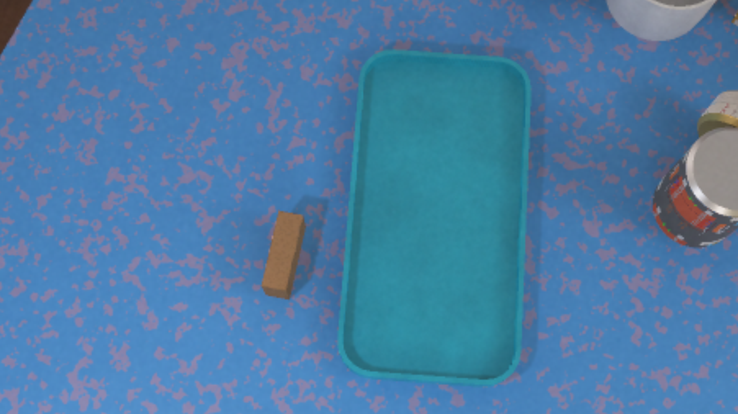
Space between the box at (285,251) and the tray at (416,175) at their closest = 1.4 inches
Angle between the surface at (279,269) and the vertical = 90°
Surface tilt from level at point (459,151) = 0°
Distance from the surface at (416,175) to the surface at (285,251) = 5.5 inches
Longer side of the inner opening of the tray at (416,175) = 11.2 inches
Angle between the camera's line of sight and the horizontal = 74°
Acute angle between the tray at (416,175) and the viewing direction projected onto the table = 4°
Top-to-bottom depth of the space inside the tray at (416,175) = 0.6 inches
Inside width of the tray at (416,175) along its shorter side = 5.7 inches
